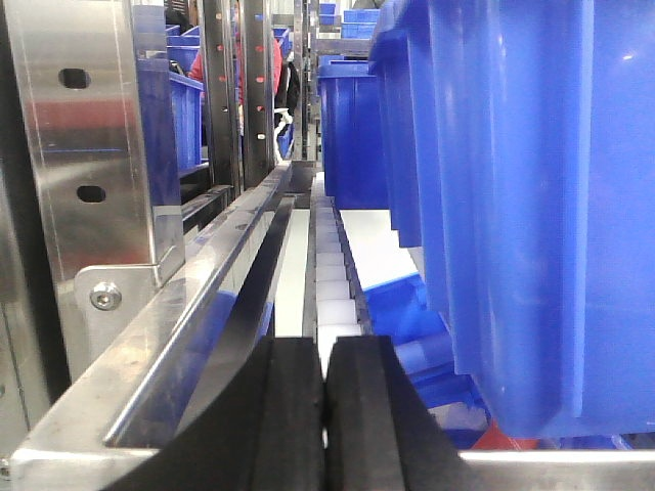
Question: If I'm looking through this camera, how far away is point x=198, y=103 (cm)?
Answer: 91.6

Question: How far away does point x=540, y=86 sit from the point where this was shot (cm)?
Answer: 16.2

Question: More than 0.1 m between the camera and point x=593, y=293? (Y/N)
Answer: Y

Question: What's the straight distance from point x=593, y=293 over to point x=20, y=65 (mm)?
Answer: 244

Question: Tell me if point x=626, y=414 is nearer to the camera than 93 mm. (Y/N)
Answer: N

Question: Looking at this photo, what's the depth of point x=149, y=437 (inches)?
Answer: 8.0

